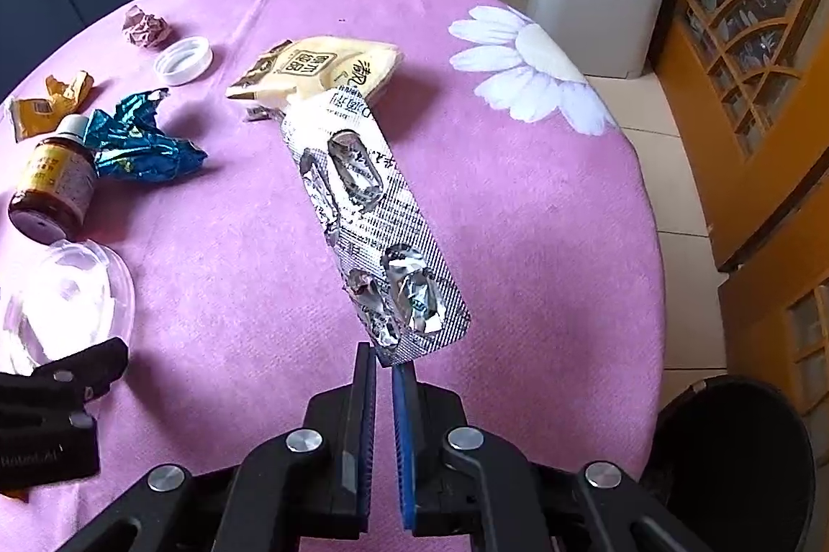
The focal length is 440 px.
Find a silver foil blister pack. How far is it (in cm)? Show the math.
Location: (411, 310)
Edge pixels: (312, 98), (431, 351)
Size in the image = sqrt((431 - 312)**2 + (351 - 98)**2) = 280 px
Physical size ~ 6.9 cm
Distance = focal length * physical size / size in the image = 440 * 6.9 / 280 = 10.8 cm
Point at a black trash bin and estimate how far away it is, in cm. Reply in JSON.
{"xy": [732, 459], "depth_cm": 27.8}
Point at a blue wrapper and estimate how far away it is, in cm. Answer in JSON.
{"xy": [128, 144], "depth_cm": 18.3}
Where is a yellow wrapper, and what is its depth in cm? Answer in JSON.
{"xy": [32, 116], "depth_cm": 22.6}
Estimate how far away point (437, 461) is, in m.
0.076
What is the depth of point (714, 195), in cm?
74.5
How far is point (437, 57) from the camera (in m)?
0.223
